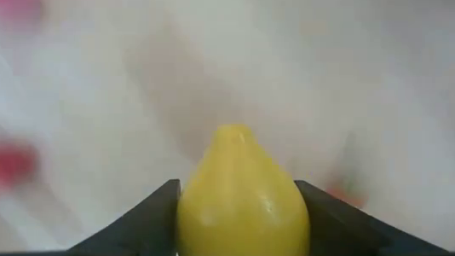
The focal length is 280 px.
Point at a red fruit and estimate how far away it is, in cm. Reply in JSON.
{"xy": [2, 161], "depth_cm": 20.8}
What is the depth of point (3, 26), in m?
0.19
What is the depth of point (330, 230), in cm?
7.8
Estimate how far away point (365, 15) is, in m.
0.17
